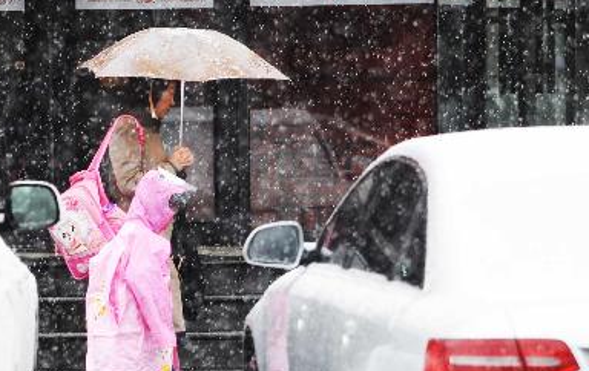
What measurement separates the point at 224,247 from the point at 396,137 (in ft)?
5.87

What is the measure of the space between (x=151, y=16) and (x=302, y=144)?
69.0 inches

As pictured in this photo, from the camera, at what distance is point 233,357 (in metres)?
14.3

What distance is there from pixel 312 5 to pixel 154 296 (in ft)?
22.6

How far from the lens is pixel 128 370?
11.4 metres

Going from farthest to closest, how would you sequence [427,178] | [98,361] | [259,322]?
[98,361] > [259,322] > [427,178]

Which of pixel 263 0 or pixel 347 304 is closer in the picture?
pixel 347 304

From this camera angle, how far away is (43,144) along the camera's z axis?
17749 mm

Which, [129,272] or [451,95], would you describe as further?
[451,95]

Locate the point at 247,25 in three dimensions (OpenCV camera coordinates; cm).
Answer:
(-41, -140, 1789)

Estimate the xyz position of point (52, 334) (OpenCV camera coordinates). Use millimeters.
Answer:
(-1729, 1070, 14468)

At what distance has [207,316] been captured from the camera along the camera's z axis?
15097 millimetres

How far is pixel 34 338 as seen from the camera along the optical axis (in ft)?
27.4

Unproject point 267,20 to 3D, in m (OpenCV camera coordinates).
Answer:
(-0.24, -1.45, 17.93)

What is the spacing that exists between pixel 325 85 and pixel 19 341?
10.9 metres

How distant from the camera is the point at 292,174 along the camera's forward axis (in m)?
17.8

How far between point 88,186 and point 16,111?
5800mm

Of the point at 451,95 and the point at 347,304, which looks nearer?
the point at 347,304

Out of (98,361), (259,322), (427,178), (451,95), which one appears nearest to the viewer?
(427,178)

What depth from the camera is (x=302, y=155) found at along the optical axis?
1784 centimetres

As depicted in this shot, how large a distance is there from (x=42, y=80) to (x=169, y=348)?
6.74 metres

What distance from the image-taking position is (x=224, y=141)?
17.8m

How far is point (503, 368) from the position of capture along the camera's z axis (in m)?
6.19
